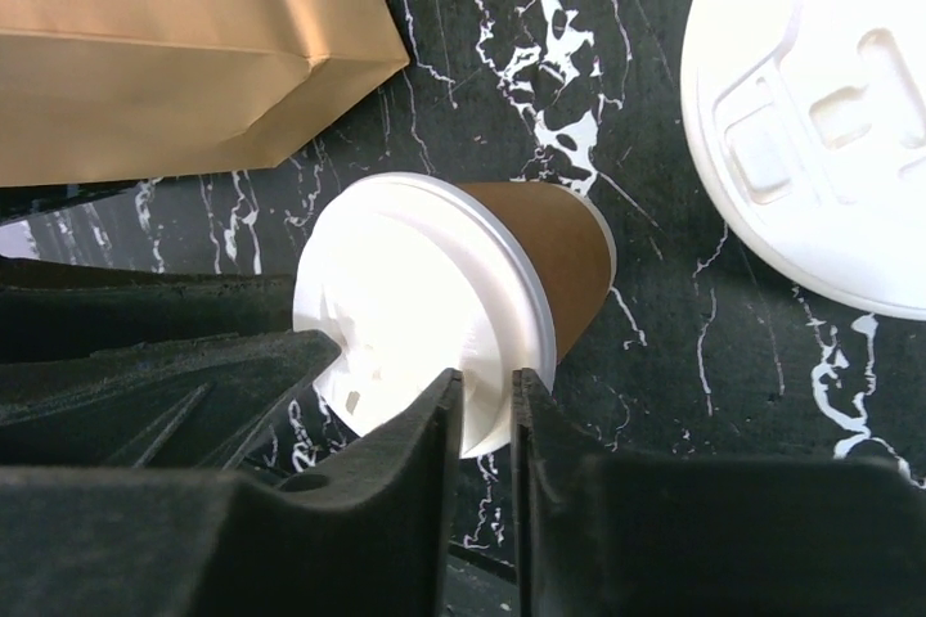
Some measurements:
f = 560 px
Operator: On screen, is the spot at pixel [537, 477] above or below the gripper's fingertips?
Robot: below
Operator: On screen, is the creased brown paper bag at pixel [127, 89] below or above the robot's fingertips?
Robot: above
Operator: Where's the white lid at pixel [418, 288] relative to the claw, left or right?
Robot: left
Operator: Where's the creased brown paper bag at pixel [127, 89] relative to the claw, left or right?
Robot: left
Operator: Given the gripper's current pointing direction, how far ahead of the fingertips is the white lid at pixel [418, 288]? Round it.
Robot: around 2 cm
